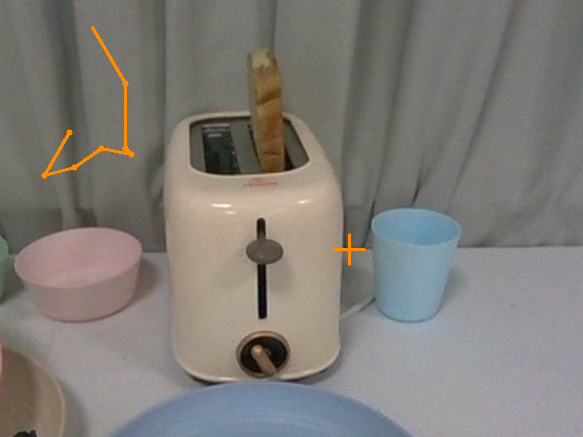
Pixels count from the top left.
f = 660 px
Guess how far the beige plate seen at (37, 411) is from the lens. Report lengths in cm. 45.9 centimetres.
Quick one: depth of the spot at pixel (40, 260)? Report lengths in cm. 63.1 centimetres.
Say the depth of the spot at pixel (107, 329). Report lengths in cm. 57.6 centimetres.
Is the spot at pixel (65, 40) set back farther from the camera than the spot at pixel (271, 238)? Yep.
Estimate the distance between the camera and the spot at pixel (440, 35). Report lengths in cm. 61.1 centimetres.
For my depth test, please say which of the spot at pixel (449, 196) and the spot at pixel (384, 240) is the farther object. The spot at pixel (449, 196).
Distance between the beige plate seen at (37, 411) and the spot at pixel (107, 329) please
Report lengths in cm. 12.6 centimetres.
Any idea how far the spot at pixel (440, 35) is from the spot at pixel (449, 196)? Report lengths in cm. 16.6 centimetres.
